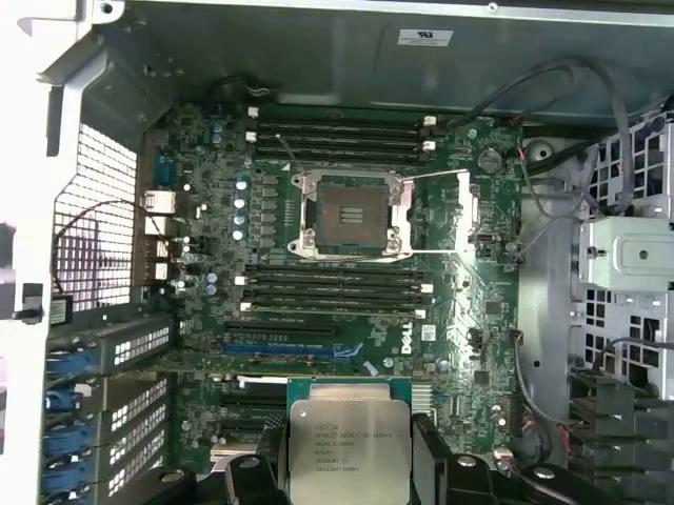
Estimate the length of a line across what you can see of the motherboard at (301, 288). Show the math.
Actual span ≈ 29.1 cm
Edge pixels: (166, 288), (516, 288)
Span in pixels = 516 - 166 = 350 px
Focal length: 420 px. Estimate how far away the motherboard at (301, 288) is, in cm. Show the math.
Depth = focal length * actual span / span in pixels = 420 * 29.1 / 350 = 34.9 cm
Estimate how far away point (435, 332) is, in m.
0.347
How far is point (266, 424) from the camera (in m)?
0.342
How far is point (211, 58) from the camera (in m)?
0.272
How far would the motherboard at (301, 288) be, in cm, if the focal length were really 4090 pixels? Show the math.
Depth = focal length * actual span / span in pixels = 4090 * 29.1 / 350 = 340.1 cm
